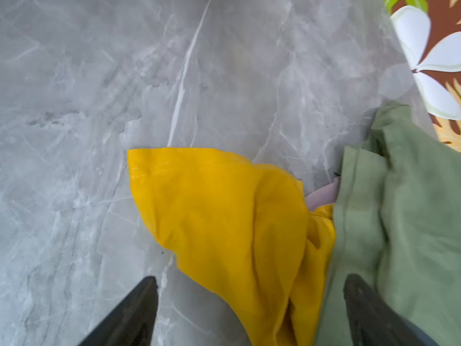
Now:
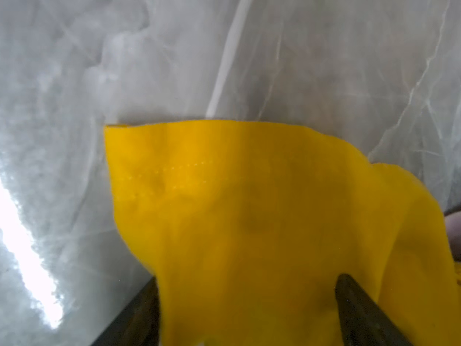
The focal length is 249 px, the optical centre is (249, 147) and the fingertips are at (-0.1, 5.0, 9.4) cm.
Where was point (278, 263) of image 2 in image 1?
[204, 201]
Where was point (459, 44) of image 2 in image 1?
[291, 105]
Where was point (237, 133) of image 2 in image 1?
[181, 151]
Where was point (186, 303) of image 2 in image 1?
[163, 219]
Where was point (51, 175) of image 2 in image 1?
[105, 174]
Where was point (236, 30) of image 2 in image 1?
[176, 114]
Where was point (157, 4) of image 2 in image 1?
[144, 109]
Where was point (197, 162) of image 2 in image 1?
[164, 163]
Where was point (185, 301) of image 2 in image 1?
[163, 218]
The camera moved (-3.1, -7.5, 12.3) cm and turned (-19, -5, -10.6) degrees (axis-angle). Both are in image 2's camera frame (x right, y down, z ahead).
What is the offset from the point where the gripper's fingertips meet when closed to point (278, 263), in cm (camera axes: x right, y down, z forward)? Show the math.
Match in image 1: (204, 201)
Lens distortion: small
Corrected for the turn = (204, 201) rotated by (19, 5, 10.6) degrees = (225, 111)
Parallax in y = 111 − 263 = -152 px
Pixels from centre = 111 − 147 = -36 px
Depth = (focal length × move down − pixels from centre × move ahead) ÷ parallax = (249 × (-7.5) − (-36) × 12.3) ÷ (-152) = (-1867.5 − (-442.8)) ÷ (-152) = -1424.7 ÷ (-152) = 9.4 cm
Right of the camera ≈ 1.1 cm
Down from the camera ≈ 4.1 cm
Offset = (right, down, depth) − fingertips = (1.1, 4.1, 9.4) − (-0.1, 5.0, 9.4) = (1.2, -0.9, 0.0) cm
Between the fingers? yes
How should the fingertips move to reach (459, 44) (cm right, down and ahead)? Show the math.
Match in image 1: (291, 105)
Lens distortion: small
Corrected for the turn = (291, 105) rotated by (19, 5, 10.6) degrees = (337, 22)
Parallax in x = 337 − 459 = -122 px
Pixels from centre = 337 − 249 = 88 px
Depth = (focal length × move right − pixels from centre × move ahead) ÷ parallax = (249 × (-3.1) − 88 × 12.3) ÷ (-122) = (-771.9 − 1082.4) ÷ (-122) = -1854.3 ÷ (-122) = 15.2 cm
Right of the camera ≈ 12.9 cm
Down from the camera ≈ -5.9 cm
Offset = (right, down, depth) − fingertips = (12.9, -5.9, 15.2) − (-0.1, 5.0, 9.4) = (13.0, -10.9, 5.8) cm
Between the fingers? no
